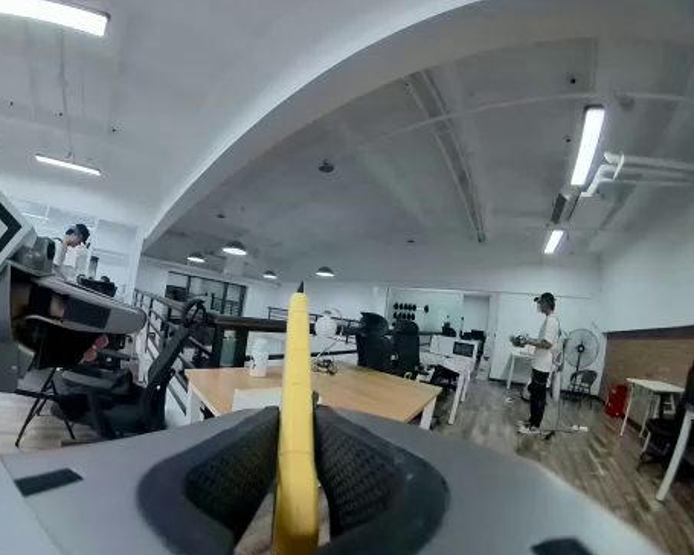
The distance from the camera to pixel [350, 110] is 256.4 centimeters.
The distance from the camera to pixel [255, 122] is 116.4 centimeters.
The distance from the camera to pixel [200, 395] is 68.4 centimeters.
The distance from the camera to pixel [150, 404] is 77.7 centimeters.
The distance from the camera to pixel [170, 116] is 234.4 centimeters.
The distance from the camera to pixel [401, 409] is 89.3 centimeters.
